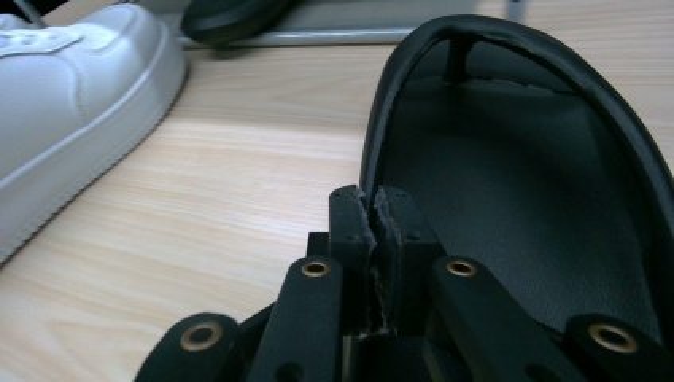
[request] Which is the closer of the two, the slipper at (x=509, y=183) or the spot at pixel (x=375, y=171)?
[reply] the spot at pixel (x=375, y=171)
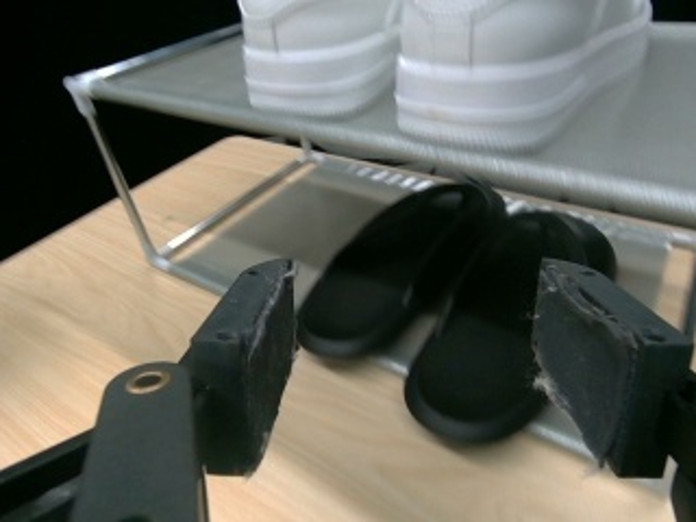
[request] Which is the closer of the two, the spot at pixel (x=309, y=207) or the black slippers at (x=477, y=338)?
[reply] the black slippers at (x=477, y=338)
